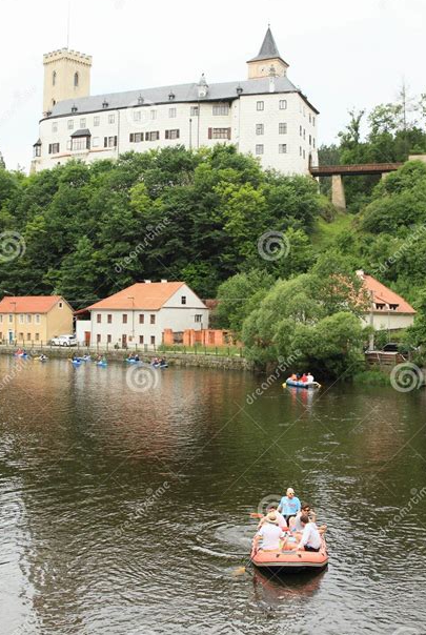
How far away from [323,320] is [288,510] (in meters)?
37.2

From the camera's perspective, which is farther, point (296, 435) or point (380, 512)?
point (296, 435)

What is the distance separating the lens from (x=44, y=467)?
87.8 ft

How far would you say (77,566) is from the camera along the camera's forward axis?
17202 mm

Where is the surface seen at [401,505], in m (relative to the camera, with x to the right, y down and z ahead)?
(6.06, 6.05, 22.61)

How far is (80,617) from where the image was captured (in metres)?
14.5

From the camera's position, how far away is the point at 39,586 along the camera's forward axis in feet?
52.8

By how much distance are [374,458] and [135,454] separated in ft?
32.3

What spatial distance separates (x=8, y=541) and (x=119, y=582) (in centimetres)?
419

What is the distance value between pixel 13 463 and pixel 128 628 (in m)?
14.5

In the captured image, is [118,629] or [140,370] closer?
[118,629]

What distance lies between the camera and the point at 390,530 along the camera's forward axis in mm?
20243

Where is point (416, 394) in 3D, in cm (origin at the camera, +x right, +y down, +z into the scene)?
(1417, 540, 4906)

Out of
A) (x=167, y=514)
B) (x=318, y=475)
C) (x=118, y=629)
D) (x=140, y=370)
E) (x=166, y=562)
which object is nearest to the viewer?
(x=118, y=629)

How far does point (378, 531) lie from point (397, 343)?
4393 centimetres

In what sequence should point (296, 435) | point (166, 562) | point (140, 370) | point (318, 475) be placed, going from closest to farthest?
1. point (166, 562)
2. point (318, 475)
3. point (296, 435)
4. point (140, 370)

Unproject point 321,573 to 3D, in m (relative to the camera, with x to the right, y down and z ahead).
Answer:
(2.65, 6.27, 17.16)

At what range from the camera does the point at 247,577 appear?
16745 mm

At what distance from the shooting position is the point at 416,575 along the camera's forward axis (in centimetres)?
1702

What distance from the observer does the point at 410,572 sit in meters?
17.2

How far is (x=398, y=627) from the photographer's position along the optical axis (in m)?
14.5

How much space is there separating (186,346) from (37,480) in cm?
5259

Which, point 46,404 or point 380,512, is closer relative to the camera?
point 380,512
